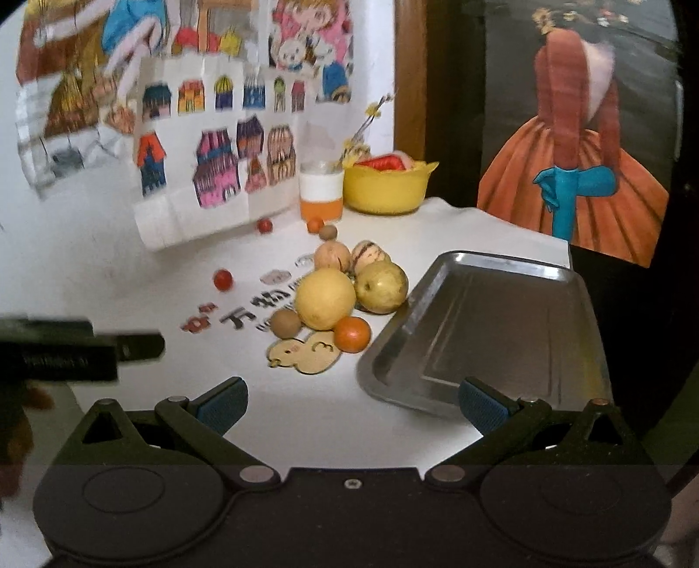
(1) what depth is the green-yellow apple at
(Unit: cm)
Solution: 30.3 centimeters
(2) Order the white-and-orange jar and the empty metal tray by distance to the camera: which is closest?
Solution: The empty metal tray
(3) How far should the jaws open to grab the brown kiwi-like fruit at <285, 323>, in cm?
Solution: 2.9 centimeters
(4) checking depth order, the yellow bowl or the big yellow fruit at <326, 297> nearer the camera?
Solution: The big yellow fruit
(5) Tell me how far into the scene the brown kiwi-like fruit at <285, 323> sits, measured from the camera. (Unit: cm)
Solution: 29.1 centimeters
